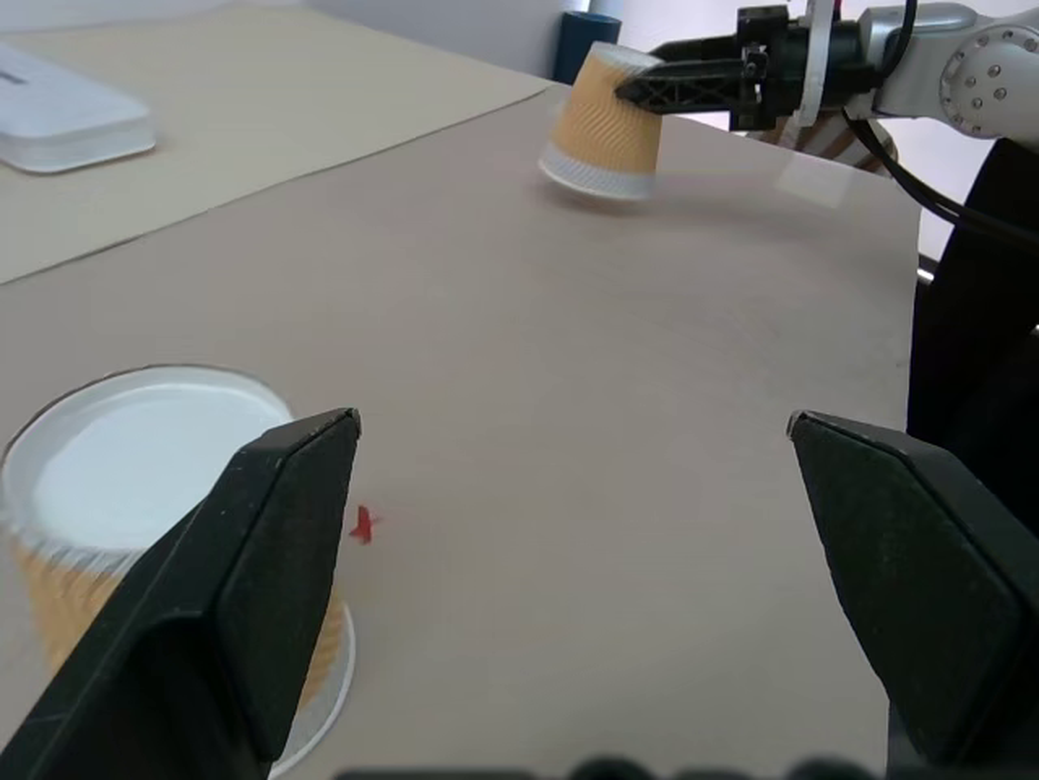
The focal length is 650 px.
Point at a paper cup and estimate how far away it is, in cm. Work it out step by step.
Location: (601, 153)
Endpoints: (564, 110), (660, 134)
Size in pixels = sqrt((660 - 564)**2 + (134 - 110)**2) = 99 px
Actual size ~ 6.6 cm
Distance from the camera = focal length * actual size / size in pixels = 650 * 6.6 / 99 = 43.3 cm
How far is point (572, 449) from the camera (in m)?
0.259
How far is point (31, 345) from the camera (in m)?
0.261
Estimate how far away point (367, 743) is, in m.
0.163
